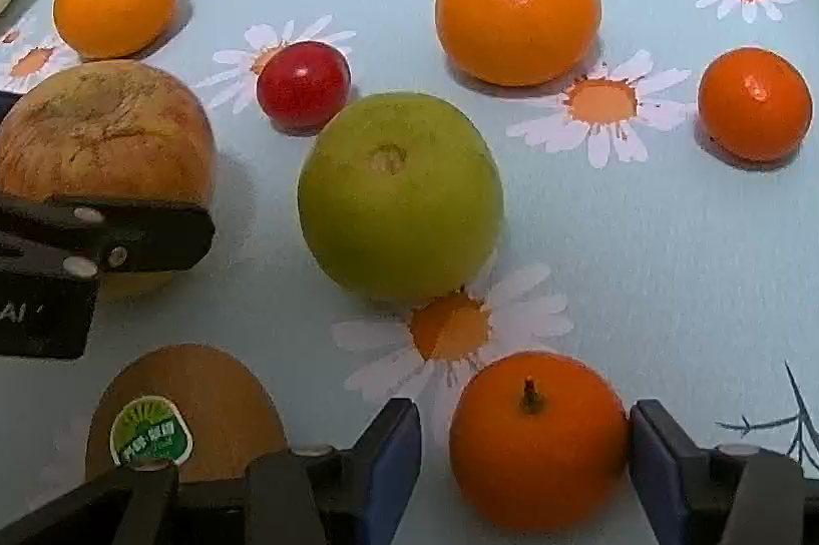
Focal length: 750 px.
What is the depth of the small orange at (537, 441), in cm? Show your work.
Actual size ≈ 3.4 cm
Edges: (531, 533), (544, 351)
Size in pixels = √((544 - 531)² + (533 - 351)²) = 182 px
Depth = focal length · actual size / size in pixels = 750 · 3.4 / 182 = 14.0 cm
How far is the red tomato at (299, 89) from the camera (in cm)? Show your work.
Actual size ≈ 3.3 cm
Edges: (266, 115), (343, 55)
Size in pixels = √((343 - 266)² + (115 - 55)²) = 98 px
Depth = focal length · actual size / size in pixels = 750 · 3.3 / 98 = 25.3 cm
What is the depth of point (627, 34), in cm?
28.0
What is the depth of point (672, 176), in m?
0.23
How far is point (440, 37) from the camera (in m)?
0.26
